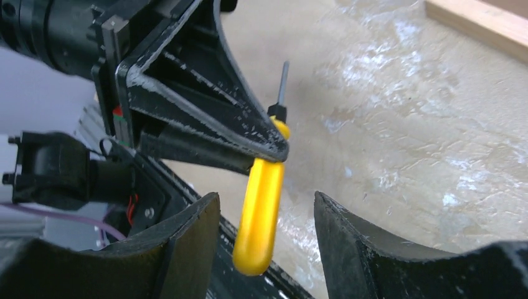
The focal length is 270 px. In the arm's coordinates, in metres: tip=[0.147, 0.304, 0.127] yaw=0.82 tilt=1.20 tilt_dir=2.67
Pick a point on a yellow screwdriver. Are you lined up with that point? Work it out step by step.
Yellow screwdriver: pixel (260, 205)
Spot straight below the gripper: (265, 201)
Error right in the image ≈ 0.011 m
Error up in the image ≈ -0.005 m
Image right, in the arm's axes = (cos(yaw), sin(yaw)) = (cos(0.82), sin(0.82)) = (0.682, 0.731)
Image up, in the arm's axes = (-sin(yaw), cos(yaw)) = (-0.731, 0.682)
Move = error right × image right + error up × image up = 0.011 × (0.682, 0.731) + (-0.005) × (-0.731, 0.682) = (0.011, 0.005) m
New position = tip + move = (0.147, 0.304) + (0.011, 0.005) = (0.158, 0.309) m
Distance to move = √(0.011² + 0.005²) = 0.012 m
Lined up (within 0.02 m)? 0.012 < 0.02, so yes
